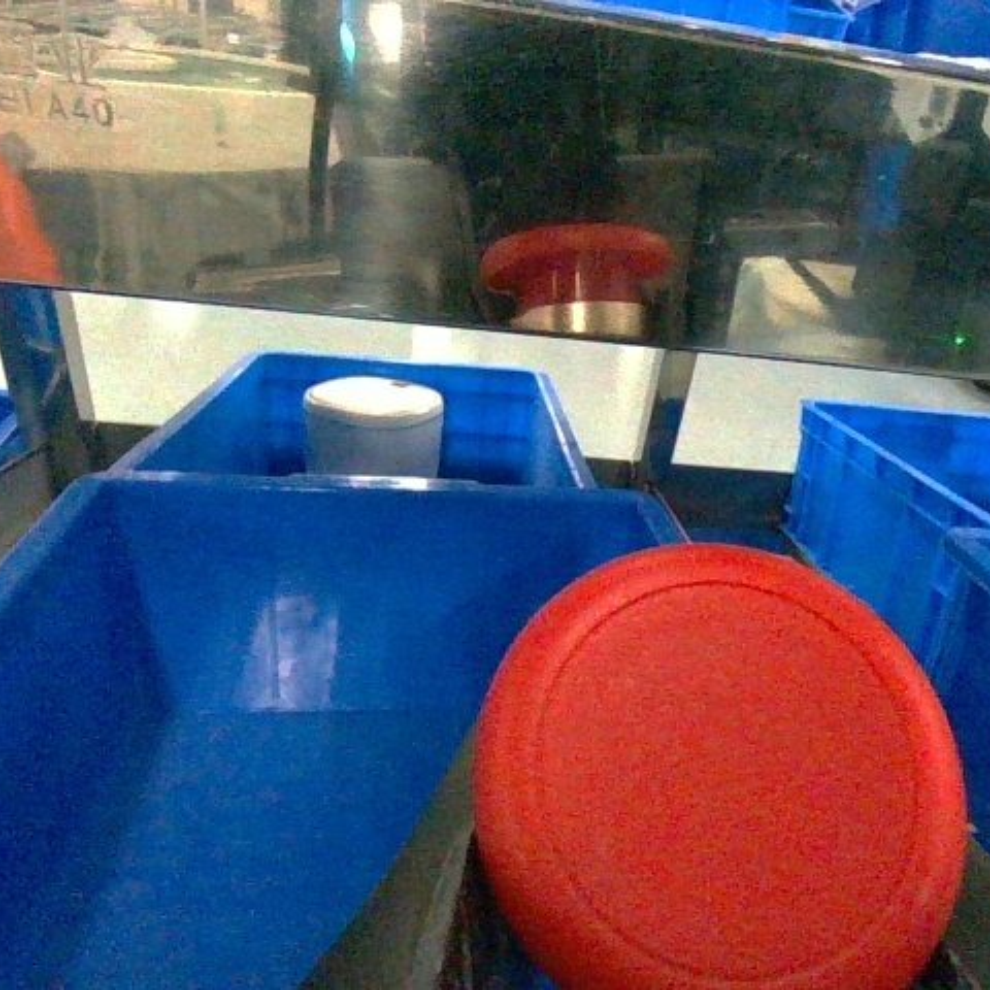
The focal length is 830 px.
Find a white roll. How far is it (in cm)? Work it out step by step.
Position in the image: (372, 425)
Endpoints: (305, 424), (441, 428)
Size in pixels = sqrt((441 - 305)^2 + (428 - 424)^2) = 136 px
True size ≈ 13.7 cm
Depth = focal length * true size / size in pixels = 830 * 13.7 / 136 = 83.6 cm
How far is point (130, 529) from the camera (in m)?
0.506
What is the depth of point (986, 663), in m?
0.555
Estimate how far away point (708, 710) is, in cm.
6.5
